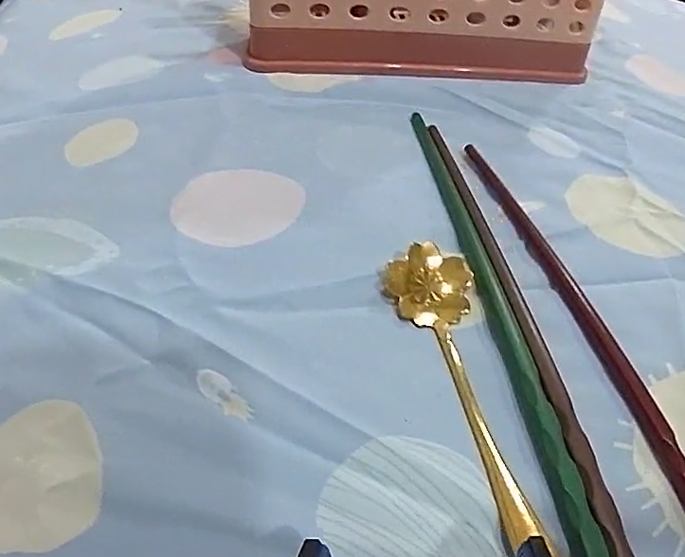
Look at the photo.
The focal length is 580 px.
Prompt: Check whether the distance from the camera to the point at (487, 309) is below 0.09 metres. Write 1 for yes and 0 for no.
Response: 0

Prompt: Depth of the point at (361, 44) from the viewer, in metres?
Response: About 0.280 metres

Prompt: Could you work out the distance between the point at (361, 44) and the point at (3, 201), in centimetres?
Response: About 18.1 centimetres

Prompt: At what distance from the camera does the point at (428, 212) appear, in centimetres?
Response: About 21.0 centimetres

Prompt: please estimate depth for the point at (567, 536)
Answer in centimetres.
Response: About 12.8 centimetres

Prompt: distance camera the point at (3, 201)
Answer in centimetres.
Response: About 21.8 centimetres

